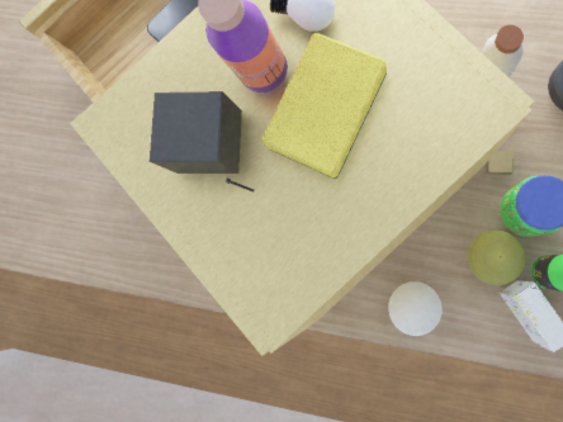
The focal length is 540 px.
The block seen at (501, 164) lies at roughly 695 millimetres from the camera.
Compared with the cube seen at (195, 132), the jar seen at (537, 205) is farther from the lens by 155 millimetres.
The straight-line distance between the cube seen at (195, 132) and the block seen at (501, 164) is 435 millimetres.
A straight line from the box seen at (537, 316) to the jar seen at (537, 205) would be 125 millimetres long.
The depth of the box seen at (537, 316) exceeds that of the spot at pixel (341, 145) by 149 millimetres.
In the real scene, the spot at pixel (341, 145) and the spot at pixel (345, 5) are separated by 142 millimetres, point to point.
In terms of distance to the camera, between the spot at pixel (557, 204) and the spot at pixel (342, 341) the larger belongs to the spot at pixel (342, 341).
